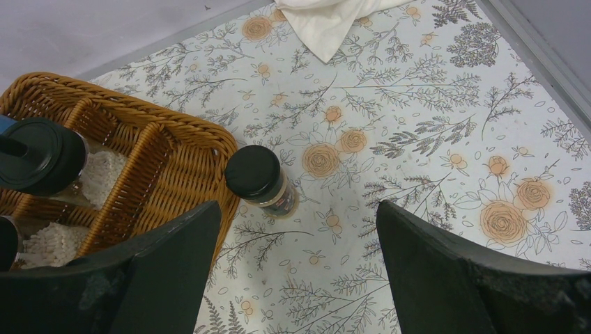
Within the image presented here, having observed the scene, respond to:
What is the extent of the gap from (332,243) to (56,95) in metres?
0.363

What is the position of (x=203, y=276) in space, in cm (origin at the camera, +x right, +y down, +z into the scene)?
(-4.0, 4.4, 12.5)

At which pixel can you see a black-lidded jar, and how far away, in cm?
(254, 175), 21.5 cm

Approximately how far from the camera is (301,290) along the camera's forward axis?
285mm

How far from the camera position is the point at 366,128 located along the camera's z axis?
12.84 inches

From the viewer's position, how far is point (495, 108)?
312mm

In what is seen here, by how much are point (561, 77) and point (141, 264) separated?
0.432 meters

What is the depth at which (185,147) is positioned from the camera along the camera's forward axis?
339 mm

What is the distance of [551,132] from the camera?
0.296m

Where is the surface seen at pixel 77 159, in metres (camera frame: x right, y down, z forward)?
(-0.182, -0.009, 0.246)

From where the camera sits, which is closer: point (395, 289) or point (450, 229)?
point (395, 289)

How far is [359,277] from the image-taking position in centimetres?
28.2

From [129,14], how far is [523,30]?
47.9 centimetres

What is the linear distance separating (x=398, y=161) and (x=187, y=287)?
0.253 m

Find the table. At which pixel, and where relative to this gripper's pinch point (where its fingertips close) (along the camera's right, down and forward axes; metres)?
[418,140], offset (0.126, -0.050, 0.165)

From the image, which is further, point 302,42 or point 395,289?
point 302,42

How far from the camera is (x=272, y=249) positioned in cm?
30.1

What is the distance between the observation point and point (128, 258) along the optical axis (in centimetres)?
7.8

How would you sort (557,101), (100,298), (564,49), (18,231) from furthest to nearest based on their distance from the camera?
(564,49) > (557,101) > (18,231) > (100,298)
